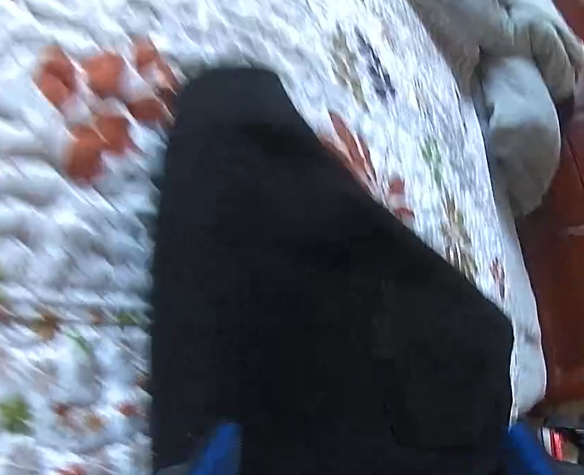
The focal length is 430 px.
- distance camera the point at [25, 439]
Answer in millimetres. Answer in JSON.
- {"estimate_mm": 111}
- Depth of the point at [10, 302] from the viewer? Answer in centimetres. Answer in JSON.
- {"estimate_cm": 12.4}
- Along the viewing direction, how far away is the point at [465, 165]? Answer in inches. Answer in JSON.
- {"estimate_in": 24.3}
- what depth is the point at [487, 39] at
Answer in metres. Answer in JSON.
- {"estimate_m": 0.772}
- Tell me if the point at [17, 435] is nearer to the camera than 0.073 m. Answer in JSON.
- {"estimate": false}
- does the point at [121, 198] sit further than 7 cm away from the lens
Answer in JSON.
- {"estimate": true}
